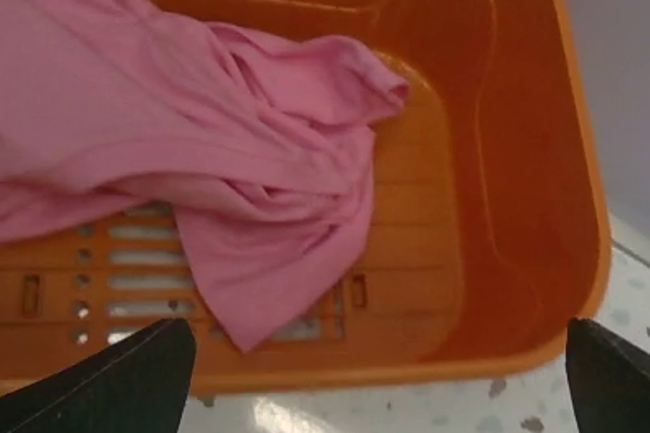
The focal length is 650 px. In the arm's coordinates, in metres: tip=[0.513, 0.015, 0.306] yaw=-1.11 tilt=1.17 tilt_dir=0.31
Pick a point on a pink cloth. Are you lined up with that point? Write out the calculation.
Pink cloth: pixel (47, 104)
Where the gripper would land if it went straight down: (288, 371)
Error right in the picture: about -0.114 m
Error up in the picture: about 0.132 m
Picture right, in the arm's axes = (cos(yaw), sin(yaw)) = (cos(-1.11), sin(-1.11)) = (0.445, -0.896)
Picture up, in the arm's axes = (-sin(yaw), cos(yaw)) = (0.896, 0.445)
Move = error right * picture right + error up * picture up = -0.114 * (0.445, -0.896) + 0.132 * (0.896, 0.445) = (0.068, 0.161) m
Target = tip + move = (0.513, 0.015) + (0.068, 0.161) = (0.581, 0.176) m
Distance to move = sqrt(0.068^2 + 0.161^2) = 0.175 m
Lined up (within 0.02 m)? 0.175 >= 0.02, so no
